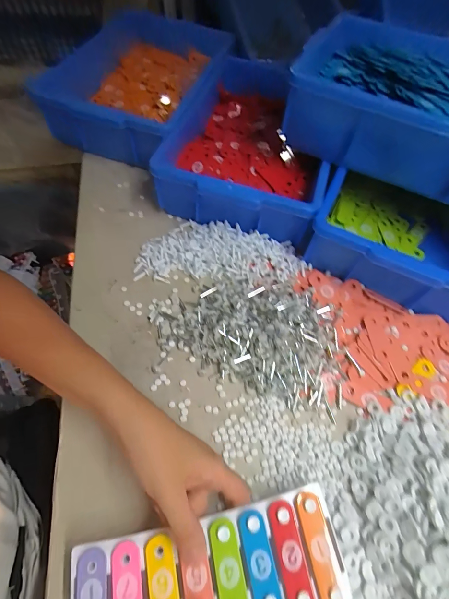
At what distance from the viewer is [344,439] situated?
351mm

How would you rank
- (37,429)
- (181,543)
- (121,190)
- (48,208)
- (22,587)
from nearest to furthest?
1. (181,543)
2. (22,587)
3. (37,429)
4. (121,190)
5. (48,208)

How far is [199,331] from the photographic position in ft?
1.290

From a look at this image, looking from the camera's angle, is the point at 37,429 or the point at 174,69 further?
the point at 174,69

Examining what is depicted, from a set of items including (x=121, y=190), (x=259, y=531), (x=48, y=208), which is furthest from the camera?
(x=48, y=208)

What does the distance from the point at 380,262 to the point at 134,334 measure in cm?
32.3

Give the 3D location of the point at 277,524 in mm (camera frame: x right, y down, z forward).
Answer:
(48, 202, 275)

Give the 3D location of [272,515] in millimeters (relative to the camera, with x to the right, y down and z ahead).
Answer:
(43, 196, 278)

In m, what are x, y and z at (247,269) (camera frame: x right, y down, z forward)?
(0.034, -0.045, 0.450)

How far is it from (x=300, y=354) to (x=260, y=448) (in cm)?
11.5

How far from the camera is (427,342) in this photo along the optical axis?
40.5cm

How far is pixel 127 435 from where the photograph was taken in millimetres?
261

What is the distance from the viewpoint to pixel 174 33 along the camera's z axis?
59.8 centimetres

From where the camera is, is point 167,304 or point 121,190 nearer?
point 167,304

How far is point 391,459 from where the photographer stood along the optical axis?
0.323 metres

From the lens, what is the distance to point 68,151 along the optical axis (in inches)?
35.93

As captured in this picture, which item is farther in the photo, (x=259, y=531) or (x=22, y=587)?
(x=22, y=587)

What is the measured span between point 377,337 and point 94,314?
0.373 m

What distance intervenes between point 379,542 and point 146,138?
574mm

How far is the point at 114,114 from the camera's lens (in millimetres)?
439

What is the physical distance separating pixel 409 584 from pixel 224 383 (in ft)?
0.788

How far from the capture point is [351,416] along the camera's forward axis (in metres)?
0.363

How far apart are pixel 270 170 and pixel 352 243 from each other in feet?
0.631
